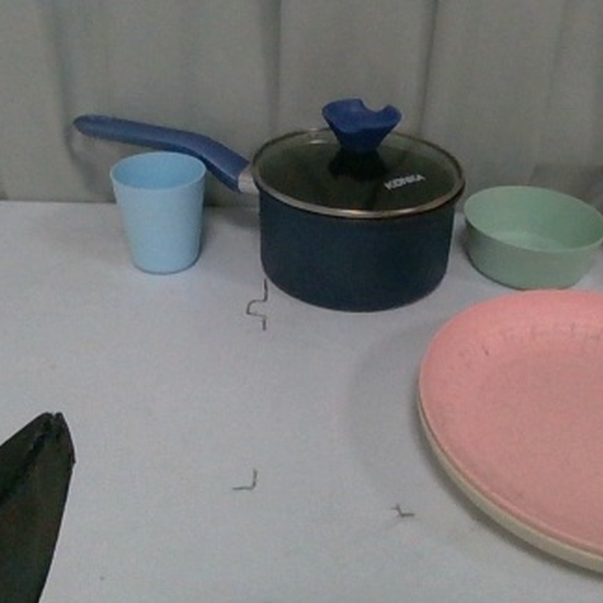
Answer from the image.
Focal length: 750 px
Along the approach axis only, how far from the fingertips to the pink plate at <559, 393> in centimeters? 30.2
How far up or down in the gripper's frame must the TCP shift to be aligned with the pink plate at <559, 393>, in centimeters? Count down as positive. 24.9
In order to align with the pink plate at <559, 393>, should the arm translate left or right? right
